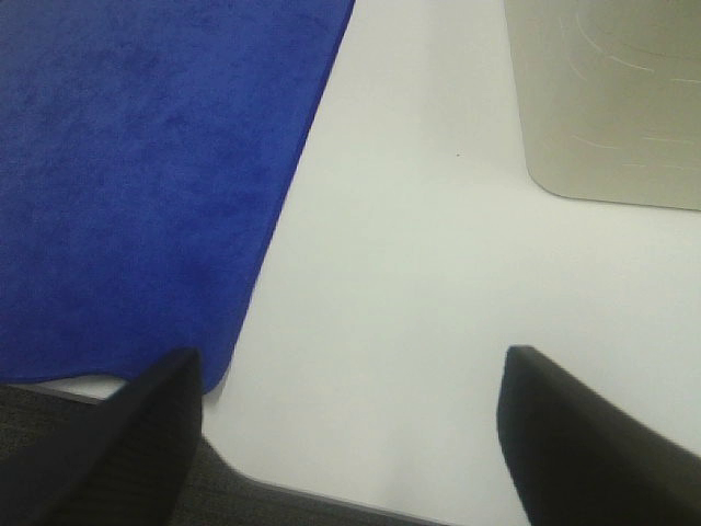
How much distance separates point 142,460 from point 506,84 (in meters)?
0.445

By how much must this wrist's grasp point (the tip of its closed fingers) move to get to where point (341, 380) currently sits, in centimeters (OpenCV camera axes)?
(-0.6, 4.8, 19.9)

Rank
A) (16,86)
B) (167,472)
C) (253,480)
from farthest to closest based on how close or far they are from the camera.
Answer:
(16,86) > (253,480) > (167,472)

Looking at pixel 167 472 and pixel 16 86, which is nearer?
pixel 167 472

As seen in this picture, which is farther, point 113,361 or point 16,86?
point 16,86

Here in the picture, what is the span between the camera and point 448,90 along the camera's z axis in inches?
18.13

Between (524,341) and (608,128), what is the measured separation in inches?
5.51

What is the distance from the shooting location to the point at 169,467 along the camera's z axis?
0.327 ft

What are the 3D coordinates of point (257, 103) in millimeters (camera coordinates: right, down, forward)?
(-75, -114, 444)

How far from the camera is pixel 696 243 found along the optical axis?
1.251 feet

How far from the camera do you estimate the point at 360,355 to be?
12.92 inches

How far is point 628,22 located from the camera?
278 millimetres

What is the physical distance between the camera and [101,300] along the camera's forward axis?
34.4cm

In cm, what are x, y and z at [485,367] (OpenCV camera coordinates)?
(8.0, 7.3, 32.6)

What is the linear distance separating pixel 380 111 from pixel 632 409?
0.276 meters

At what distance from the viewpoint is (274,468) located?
0.958ft

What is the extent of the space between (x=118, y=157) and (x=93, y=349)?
0.151m

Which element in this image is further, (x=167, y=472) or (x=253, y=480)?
(x=253, y=480)

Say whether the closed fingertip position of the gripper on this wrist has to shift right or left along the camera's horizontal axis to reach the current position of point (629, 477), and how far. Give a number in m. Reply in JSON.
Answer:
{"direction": "right", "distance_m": 0.036}

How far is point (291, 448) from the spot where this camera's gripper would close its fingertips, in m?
0.197

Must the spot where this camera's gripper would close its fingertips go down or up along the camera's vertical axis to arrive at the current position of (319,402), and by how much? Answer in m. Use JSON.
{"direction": "down", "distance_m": 0.059}

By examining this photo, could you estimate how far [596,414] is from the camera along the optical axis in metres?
0.089

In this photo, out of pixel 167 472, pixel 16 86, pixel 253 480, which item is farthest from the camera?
pixel 16 86

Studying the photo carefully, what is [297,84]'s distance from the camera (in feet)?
1.499

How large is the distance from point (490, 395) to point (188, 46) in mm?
376

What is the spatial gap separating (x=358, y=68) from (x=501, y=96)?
0.402 ft

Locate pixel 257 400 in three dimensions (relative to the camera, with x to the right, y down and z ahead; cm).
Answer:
(-5.3, 8.9, 31.2)
